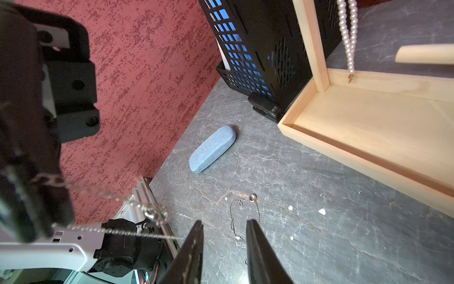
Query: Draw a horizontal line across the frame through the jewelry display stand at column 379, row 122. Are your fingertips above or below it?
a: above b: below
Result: b: below
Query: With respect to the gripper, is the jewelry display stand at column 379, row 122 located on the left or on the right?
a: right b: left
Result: a: right
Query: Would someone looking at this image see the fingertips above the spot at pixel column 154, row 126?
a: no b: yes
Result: a: no
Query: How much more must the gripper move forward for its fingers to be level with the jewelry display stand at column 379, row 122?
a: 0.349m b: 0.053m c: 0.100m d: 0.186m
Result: d: 0.186m
